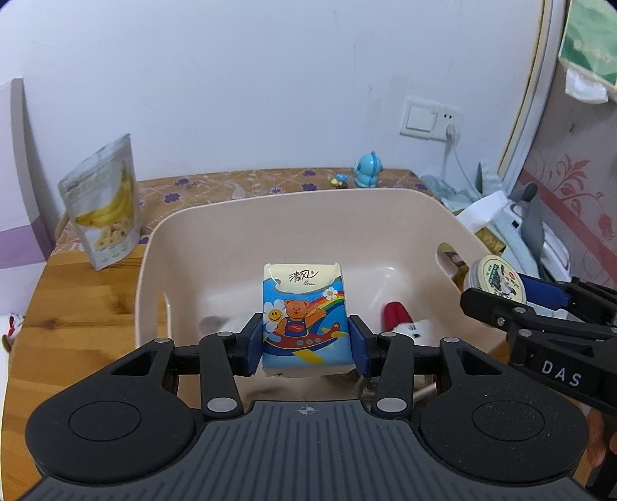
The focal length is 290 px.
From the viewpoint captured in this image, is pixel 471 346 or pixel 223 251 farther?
pixel 223 251

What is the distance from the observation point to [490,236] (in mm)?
358

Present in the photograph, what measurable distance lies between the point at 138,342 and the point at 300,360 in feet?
0.325

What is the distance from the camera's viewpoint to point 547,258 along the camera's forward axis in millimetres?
445

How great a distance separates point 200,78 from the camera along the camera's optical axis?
40.4 centimetres

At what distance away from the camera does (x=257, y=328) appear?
123mm

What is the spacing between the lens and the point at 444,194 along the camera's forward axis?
64.2 cm

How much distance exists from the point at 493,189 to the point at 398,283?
0.556m

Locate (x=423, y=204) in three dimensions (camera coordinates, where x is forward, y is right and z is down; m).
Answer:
(0.310, 0.134, -0.055)

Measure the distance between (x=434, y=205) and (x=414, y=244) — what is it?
0.059 meters

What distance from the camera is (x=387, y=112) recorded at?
53.1 centimetres

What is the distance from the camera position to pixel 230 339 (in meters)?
0.102

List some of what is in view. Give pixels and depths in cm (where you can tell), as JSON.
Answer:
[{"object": "plush toy", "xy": [405, 323]}, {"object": "beige bin", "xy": [269, 215], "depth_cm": 28.1}, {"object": "counter", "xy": [73, 304], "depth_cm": 27.7}, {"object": "tissue pack", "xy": [303, 315], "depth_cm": 14.1}]

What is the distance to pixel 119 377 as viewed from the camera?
0.062 m

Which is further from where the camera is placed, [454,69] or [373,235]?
[454,69]

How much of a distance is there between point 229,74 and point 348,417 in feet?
1.689

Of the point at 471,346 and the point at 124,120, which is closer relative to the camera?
the point at 471,346

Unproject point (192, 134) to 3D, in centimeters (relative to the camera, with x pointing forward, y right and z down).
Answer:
(46.9, -21.1, -21.8)
